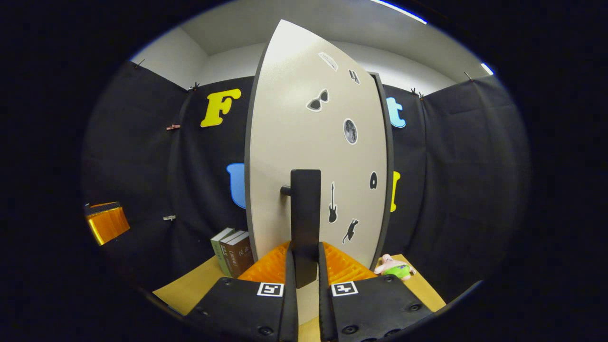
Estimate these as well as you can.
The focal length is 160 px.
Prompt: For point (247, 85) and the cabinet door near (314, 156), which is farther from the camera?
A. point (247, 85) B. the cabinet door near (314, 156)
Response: A

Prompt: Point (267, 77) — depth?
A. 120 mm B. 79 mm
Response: A

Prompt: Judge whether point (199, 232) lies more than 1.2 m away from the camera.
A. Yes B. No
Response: B

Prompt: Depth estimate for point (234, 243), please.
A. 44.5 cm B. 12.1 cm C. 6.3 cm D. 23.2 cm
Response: A

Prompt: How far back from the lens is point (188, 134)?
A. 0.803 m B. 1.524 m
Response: A

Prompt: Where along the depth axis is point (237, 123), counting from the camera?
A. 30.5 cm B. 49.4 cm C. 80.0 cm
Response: C

